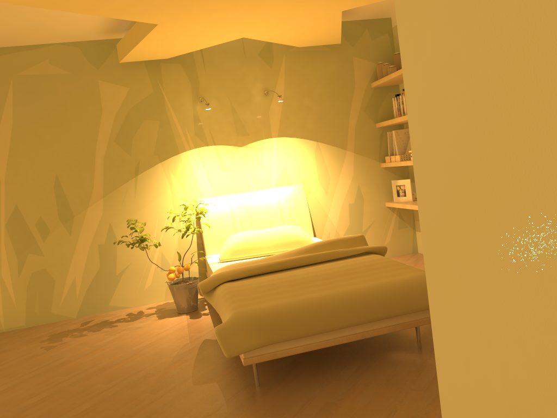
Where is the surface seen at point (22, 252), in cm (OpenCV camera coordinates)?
(-222, 38, 418)

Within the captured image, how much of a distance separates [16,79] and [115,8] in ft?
5.72

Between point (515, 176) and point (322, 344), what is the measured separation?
1.94 metres

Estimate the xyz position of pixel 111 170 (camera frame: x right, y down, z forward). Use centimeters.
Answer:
(-149, -35, 431)

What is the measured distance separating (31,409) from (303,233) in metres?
2.35

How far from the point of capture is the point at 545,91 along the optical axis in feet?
1.69

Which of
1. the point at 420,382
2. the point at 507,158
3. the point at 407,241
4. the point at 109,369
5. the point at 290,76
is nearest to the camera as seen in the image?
the point at 507,158

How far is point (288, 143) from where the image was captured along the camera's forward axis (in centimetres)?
466

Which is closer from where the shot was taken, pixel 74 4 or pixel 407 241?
pixel 74 4

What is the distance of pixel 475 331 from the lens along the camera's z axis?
71 centimetres

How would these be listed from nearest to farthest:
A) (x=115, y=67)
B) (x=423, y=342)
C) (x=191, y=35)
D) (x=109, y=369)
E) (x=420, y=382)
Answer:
(x=420, y=382), (x=423, y=342), (x=109, y=369), (x=191, y=35), (x=115, y=67)

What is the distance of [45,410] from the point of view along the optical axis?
252 centimetres

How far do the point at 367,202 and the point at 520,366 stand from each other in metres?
4.30

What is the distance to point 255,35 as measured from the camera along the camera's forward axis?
152 inches

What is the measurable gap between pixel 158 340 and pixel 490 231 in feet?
10.2

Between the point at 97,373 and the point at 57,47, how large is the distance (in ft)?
9.20

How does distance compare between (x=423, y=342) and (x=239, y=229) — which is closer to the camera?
(x=423, y=342)

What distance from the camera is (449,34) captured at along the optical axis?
661 millimetres

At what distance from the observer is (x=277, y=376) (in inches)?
99.7

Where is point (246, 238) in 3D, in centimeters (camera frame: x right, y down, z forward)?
(-27, 25, 400)

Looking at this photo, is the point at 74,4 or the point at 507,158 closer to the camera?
the point at 507,158

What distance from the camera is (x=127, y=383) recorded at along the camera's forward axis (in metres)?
2.71

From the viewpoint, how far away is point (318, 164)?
4.74 meters
